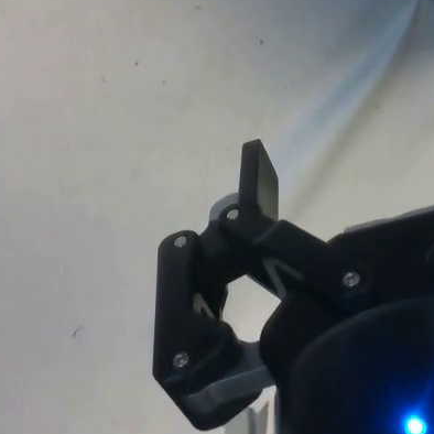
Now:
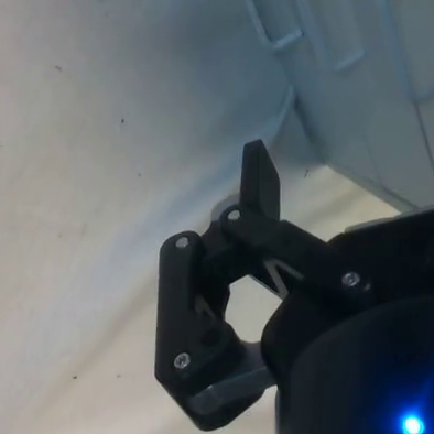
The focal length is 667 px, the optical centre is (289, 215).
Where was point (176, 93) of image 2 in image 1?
[304, 5]
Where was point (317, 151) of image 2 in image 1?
out of view
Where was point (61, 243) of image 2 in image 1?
[230, 155]
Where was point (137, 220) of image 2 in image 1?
[290, 127]
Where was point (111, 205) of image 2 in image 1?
[265, 117]
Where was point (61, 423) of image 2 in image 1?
[261, 297]
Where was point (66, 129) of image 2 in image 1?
[215, 59]
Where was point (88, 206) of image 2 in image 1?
[246, 121]
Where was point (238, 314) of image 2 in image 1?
[401, 198]
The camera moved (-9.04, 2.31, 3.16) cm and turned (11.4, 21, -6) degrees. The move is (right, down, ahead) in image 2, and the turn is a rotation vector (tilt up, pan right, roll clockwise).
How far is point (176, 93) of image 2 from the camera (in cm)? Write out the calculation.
In image 1: (304, 5)
Lens distortion: small
With the camera's turn undone = (304, 5) rotated by (-11.4, -21, 6) degrees = (70, 127)
Shift in x = 70 - 176 = -106 px
Pixels from centre = 70 - 289 = -219 px
Depth = (focal length * move right - pixels from centre * move ahead) / shift = (667 * (-9.04) - (-219) * 3.16) / (-106) = (-6029.68 - (-692.04)) / (-106) = -5337.64 / (-106) = 50.4 cm
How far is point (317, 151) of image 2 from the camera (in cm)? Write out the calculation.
In image 1: out of view, so can't triangulate
Depth ~ 57.9 cm
